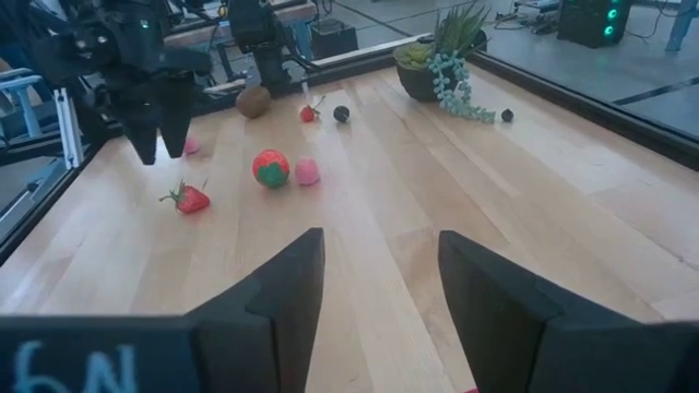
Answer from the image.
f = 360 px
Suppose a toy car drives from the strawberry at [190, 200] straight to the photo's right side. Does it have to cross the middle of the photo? yes
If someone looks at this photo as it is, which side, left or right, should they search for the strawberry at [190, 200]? left
